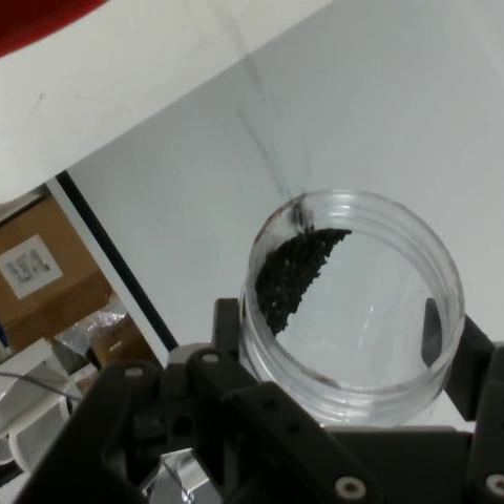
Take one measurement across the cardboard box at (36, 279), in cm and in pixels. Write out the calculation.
True span ≈ 23.6 cm
Endpoints: (3, 226), (66, 327)
Span in pixels = sqrt((66 - 3)^2 + (327 - 226)^2) = 119 px
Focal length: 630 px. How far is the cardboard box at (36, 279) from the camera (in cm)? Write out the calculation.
Distance from the camera = focal length * true span / span in pixels = 630 * 23.6 / 119 = 124.9 cm
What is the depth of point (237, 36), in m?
0.63
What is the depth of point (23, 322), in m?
1.27
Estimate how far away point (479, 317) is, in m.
1.00
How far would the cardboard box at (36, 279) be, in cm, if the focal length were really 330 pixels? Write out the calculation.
Distance from the camera = focal length * true span / span in pixels = 330 * 23.6 / 119 = 65.4 cm
